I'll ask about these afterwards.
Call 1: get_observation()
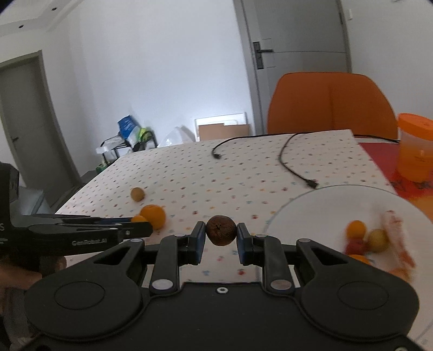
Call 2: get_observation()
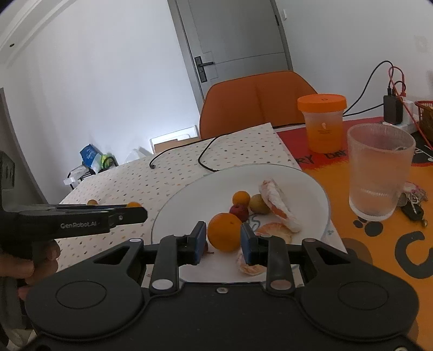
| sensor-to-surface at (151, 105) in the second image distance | 1.64 m. |
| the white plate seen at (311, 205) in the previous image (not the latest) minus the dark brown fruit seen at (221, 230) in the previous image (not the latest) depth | 0.09 m. |
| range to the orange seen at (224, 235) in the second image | 0.20 m. |
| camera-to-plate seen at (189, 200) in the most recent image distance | 0.28 m. |
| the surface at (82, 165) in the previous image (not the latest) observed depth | 2.36 m. |
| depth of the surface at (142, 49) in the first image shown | 1.47 m. |
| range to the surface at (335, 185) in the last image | 0.27 m. |
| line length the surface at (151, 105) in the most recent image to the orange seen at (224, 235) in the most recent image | 1.73 m. |
